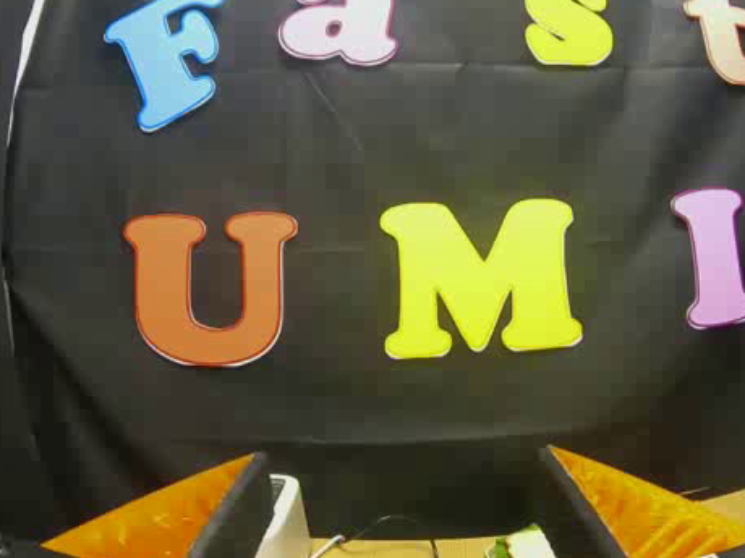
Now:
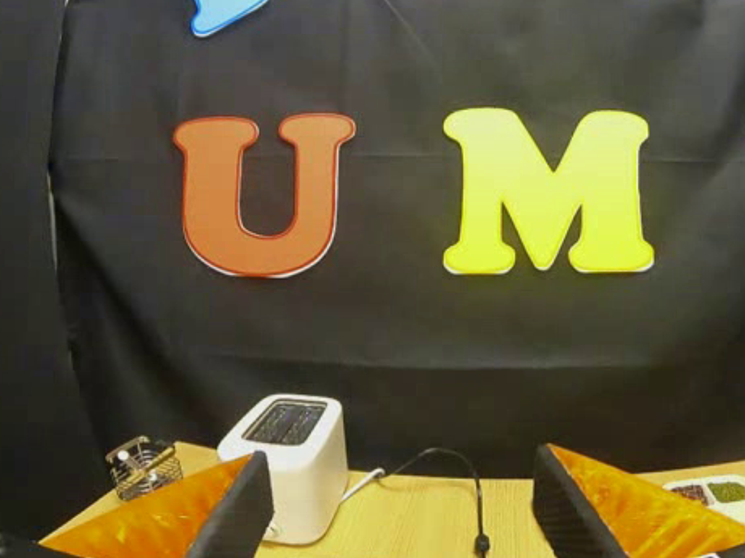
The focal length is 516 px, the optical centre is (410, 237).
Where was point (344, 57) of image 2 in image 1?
[285, 154]
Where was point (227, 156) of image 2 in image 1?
[176, 252]
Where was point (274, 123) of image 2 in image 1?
[220, 221]
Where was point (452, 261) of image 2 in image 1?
[393, 347]
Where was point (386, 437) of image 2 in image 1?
[343, 508]
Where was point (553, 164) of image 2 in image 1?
[483, 253]
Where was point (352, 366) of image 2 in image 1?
[305, 444]
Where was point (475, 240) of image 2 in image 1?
[413, 327]
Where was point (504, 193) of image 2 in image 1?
[438, 283]
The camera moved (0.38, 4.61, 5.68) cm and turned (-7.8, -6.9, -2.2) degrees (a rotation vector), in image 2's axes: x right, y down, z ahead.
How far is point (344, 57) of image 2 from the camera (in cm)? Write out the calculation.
Same point in image 1: (285, 154)
Lens distortion: too large to triangulate
Depth by eye ≈ 77.6 cm
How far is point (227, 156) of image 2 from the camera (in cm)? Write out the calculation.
Same point in image 1: (176, 252)
Lens distortion: too large to triangulate
Depth by eye ≈ 78.8 cm
